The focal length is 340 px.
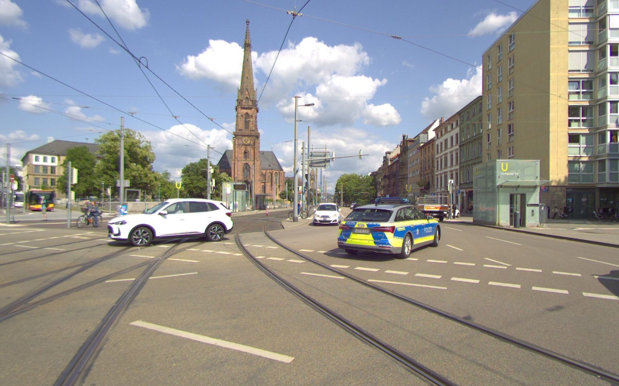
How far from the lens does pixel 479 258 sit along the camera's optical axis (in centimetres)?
862

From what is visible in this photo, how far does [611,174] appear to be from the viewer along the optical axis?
107 feet

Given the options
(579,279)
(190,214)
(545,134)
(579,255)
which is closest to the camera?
(579,279)

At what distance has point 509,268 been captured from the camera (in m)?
7.33

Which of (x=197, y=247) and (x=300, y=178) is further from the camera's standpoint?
(x=300, y=178)

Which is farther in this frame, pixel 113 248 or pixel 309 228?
pixel 309 228

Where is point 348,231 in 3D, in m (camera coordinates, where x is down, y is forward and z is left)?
(0.98, 8.91, -1.04)

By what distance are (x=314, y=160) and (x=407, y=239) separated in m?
23.8

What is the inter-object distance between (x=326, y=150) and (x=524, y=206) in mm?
16940

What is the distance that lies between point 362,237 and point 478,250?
3913mm

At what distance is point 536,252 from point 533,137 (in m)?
33.0

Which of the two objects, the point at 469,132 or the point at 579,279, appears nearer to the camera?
the point at 579,279

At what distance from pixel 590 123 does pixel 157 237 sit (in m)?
41.3

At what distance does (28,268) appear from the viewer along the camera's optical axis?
303 inches

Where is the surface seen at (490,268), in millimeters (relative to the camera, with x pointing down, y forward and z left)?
(1584, 7290, -3949)

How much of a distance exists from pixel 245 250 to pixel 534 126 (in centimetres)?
3783

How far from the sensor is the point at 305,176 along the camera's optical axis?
36.0 m

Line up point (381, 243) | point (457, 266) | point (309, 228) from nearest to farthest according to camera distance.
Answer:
point (457, 266), point (381, 243), point (309, 228)

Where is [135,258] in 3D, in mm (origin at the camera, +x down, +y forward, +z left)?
(1663, 9065, 4582)

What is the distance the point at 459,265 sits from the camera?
307 inches

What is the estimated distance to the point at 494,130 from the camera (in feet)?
149

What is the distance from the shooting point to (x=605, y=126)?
32.7 metres

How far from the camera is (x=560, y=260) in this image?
8423 mm
